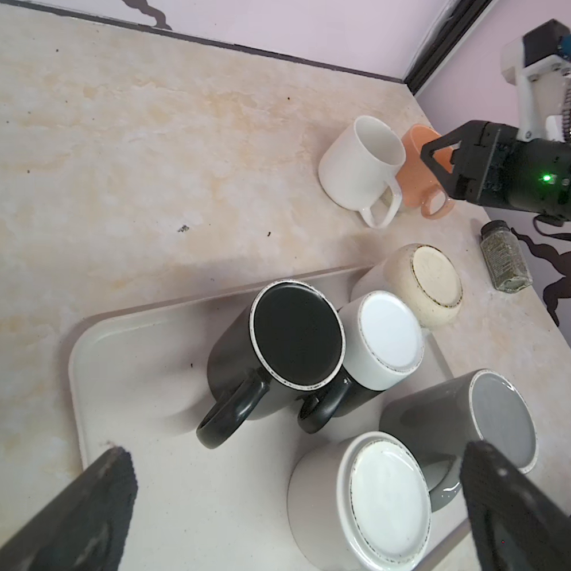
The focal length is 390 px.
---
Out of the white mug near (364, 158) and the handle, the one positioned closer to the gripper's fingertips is the handle.
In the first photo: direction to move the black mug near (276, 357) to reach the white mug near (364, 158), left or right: right
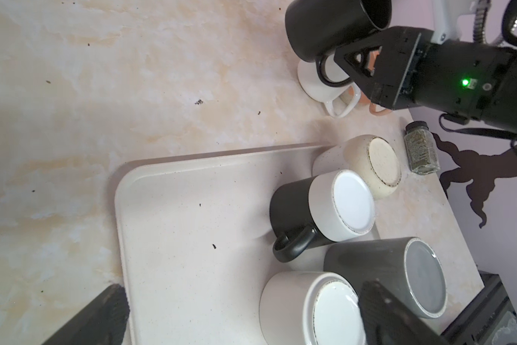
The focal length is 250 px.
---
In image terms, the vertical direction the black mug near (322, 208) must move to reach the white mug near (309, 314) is down.
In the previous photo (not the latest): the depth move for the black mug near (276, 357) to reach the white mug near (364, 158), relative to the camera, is farther
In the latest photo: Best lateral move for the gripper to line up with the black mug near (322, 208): right.
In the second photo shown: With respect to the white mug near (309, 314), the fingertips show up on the left side of the frame.
